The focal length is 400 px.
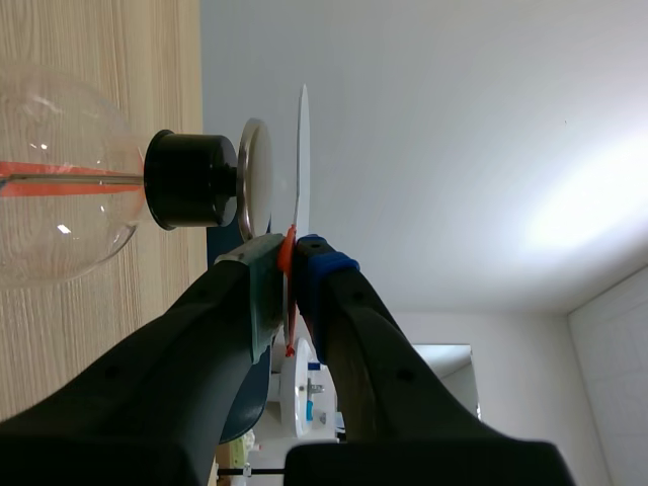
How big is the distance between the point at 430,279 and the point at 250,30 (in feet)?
5.547

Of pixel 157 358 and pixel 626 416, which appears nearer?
pixel 157 358

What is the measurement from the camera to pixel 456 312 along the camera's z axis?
2734mm

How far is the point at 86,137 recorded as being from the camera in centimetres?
13.7

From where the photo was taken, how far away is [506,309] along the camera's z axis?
8.649ft

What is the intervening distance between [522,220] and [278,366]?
166.3cm

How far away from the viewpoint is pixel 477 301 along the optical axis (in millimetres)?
2536

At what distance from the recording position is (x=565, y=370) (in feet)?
8.293

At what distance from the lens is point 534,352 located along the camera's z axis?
2.594 metres

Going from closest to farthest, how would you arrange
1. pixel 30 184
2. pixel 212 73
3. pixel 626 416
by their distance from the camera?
pixel 30 184
pixel 212 73
pixel 626 416

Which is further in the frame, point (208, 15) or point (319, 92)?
point (319, 92)

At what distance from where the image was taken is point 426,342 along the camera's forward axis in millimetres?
2670

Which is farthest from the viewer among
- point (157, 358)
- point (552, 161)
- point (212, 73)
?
point (552, 161)

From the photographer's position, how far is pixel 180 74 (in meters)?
0.447

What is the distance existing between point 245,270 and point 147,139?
12.93 inches

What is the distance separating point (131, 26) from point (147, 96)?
0.059 m

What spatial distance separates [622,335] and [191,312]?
8.949 feet

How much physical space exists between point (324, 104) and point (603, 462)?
2.575 metres

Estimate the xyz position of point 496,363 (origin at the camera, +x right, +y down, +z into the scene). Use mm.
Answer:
(1089, 809, 2576)

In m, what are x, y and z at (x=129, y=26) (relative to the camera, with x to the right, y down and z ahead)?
(-0.173, -0.184, 0.336)

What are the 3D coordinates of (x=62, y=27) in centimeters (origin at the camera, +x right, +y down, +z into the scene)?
(-17.5, -13.9, 25.5)

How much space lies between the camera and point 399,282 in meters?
2.359

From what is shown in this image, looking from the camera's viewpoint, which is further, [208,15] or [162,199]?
[208,15]
